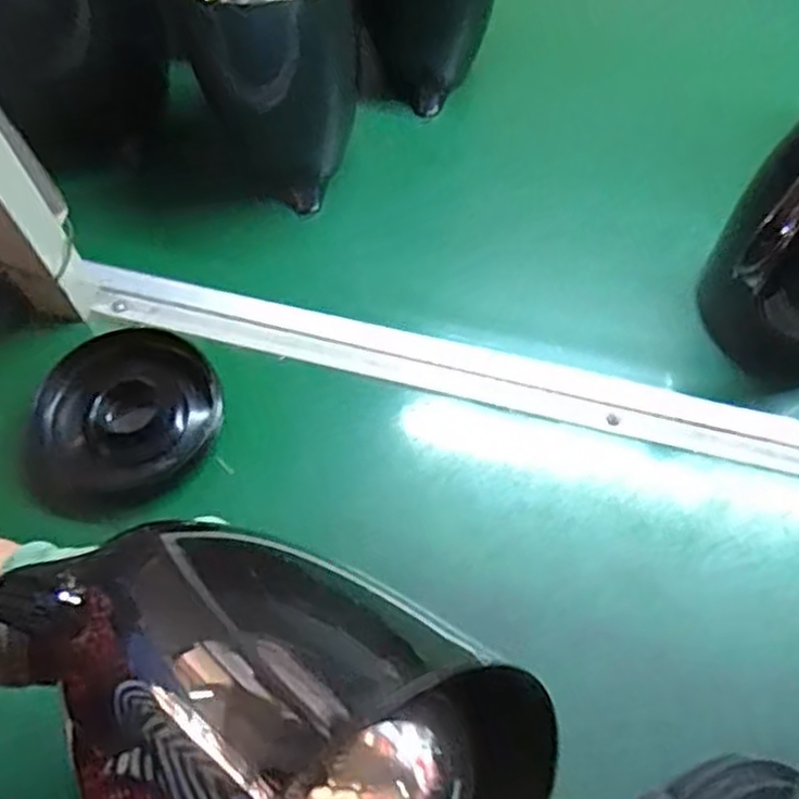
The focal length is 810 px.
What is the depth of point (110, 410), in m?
0.55
